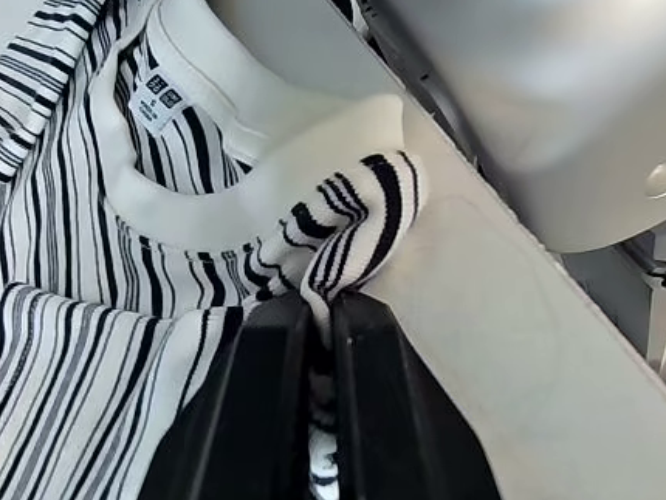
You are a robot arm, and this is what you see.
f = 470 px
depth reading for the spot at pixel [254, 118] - 0.126 m
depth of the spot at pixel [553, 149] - 0.123 m
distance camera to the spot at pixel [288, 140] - 0.118 m
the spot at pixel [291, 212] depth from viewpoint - 0.100 m
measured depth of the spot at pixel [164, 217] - 0.143 m
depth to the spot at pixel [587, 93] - 0.114 m
